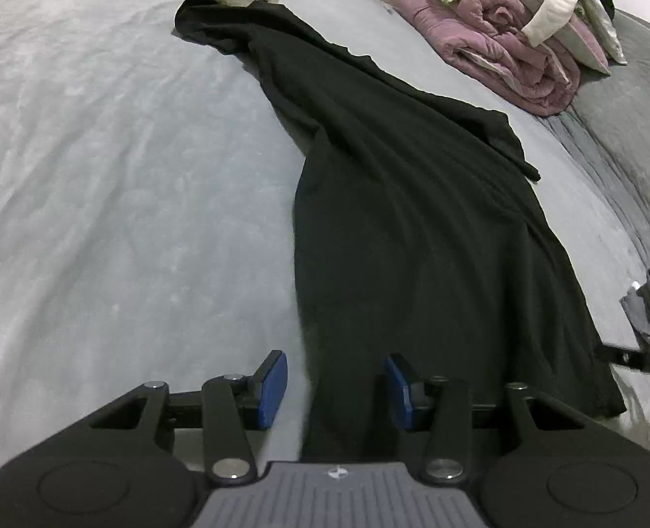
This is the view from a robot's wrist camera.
Prompt: How far into the scene is the grey bed at [89, 181], counting from the camera? Tell me briefly.
Response: Its depth is about 17.5 cm.

Prompt: By what amount is point [311, 161] deeper than point [408, 502]? Tell me briefly.
Response: Roughly 20.7 cm.

Prompt: Measure the long black garment at [408, 230] to the grey bed at [89, 181], straight line. Tell me briefly.
Response: About 20.9 cm apart.

Prompt: What's the depth to the long black garment at [408, 230]? Tell me briefly.
Response: Roughly 24.6 cm from the viewpoint.

Prompt: Is it point [267, 21] or point [267, 166] that's closer to the camera? Tell me briefly.
Response: I'd say point [267, 166].

Prompt: Estimate the camera's range to point [372, 363]. Tell me briefly.
Response: Depth: 17.7 cm.

